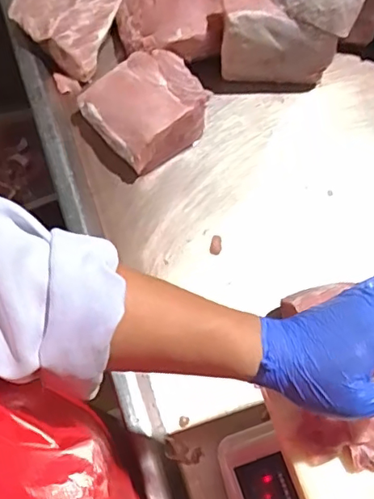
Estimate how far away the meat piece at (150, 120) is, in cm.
70.8
